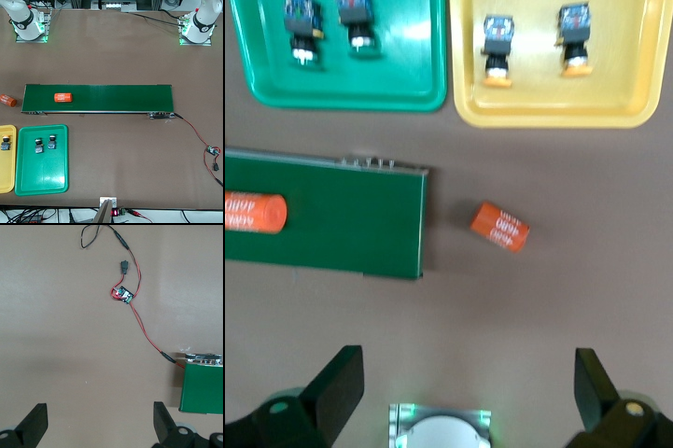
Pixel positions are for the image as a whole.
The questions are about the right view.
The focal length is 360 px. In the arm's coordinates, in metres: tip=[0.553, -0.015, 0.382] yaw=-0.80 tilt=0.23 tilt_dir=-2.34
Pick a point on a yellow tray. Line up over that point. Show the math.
Yellow tray: at (558, 103)
Where the gripper would land: (483, 176)
Error right in the image ≈ 0.105 m
Error up in the image ≈ 0.102 m
Image right, in the arm's axes = (cos(yaw), sin(yaw)) = (cos(-0.80), sin(-0.80)) = (0.697, -0.717)
Image up, in the arm's axes = (-sin(yaw), cos(yaw)) = (0.717, 0.697)
Move = error right · image right + error up · image up = 0.105 · (0.697, -0.717) + 0.102 · (0.717, 0.697) = (0.146, -0.004) m
New position = tip + move = (0.553, -0.015) + (0.146, -0.004) = (0.699, -0.019) m
Distance to move = √(0.146² + (-0.004)²) = 0.146 m
Lined up before the move (within 0.02 m)? 0.146 ≥ 0.02, so no
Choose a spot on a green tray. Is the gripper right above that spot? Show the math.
Green tray: at (395, 79)
Where the gripper would land: (483, 176)
Error right in the image ≈ -0.114 m
Error up in the image ≈ 0.133 m
Image right, in the arm's axes = (cos(yaw), sin(yaw)) = (cos(-0.80), sin(-0.80)) = (0.697, -0.717)
Image up, in the arm's axes = (-sin(yaw), cos(yaw)) = (0.717, 0.697)
Move = error right · image right + error up · image up = -0.114 · (0.697, -0.717) + 0.133 · (0.717, 0.697) = (0.016, 0.174) m
New position = tip + move = (0.553, -0.015) + (0.016, 0.174) = (0.569, 0.159) m
Distance to move = √(0.016² + 0.174²) = 0.175 m
Lined up (within 0.02 m)? 0.175 ≥ 0.02, so no
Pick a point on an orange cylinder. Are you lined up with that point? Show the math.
Orange cylinder: at (242, 211)
Where the gripper would land: (483, 176)
Error right in the image ≈ -0.294 m
Error up in the image ≈ -0.017 m
Image right, in the arm's axes = (cos(yaw), sin(yaw)) = (cos(-0.80), sin(-0.80)) = (0.697, -0.717)
Image up, in the arm's axes = (-sin(yaw), cos(yaw)) = (0.717, 0.697)
Move = error right · image right + error up · image up = -0.294 · (0.697, -0.717) + (-0.017) · (0.717, 0.697) = (-0.217, 0.199) m
New position = tip + move = (0.553, -0.015) + (-0.217, 0.199) = (0.336, 0.184) m
Distance to move = √((-0.217)² + 0.199²) = 0.294 m
Lined up (within 0.02 m)? 0.294 ≥ 0.02, so no
